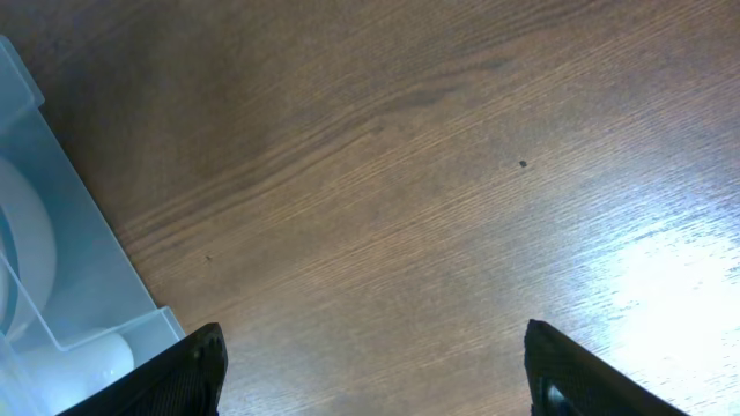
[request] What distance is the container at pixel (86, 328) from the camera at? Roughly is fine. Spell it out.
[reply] Thirty-four centimetres.
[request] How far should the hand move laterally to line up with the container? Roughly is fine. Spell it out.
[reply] Twenty-six centimetres to the left.
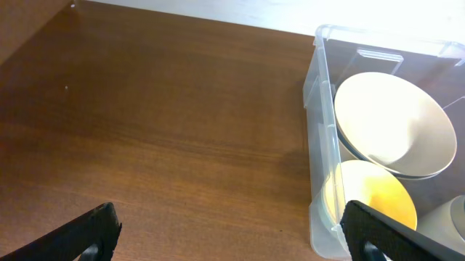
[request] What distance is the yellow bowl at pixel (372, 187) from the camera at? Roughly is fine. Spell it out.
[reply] Thirty-four centimetres.
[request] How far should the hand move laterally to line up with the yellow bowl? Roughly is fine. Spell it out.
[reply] Twenty centimetres to the right.
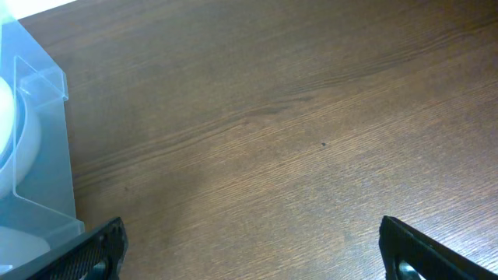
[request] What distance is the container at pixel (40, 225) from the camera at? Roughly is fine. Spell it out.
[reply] Twenty-eight centimetres.
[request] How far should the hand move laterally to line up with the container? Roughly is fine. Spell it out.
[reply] Twenty-three centimetres to the left.
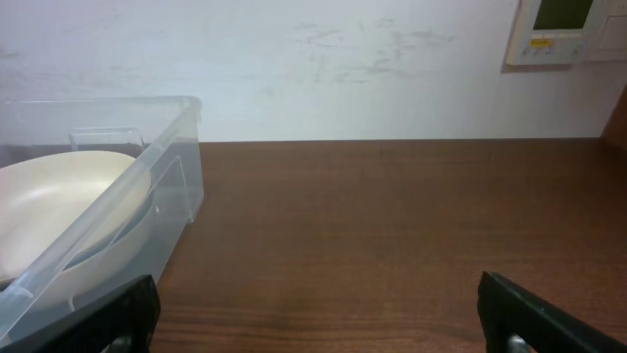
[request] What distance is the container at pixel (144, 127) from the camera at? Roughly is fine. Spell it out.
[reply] Forty-two centimetres.
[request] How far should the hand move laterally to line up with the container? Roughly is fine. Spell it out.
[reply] Twenty-two centimetres to the left.
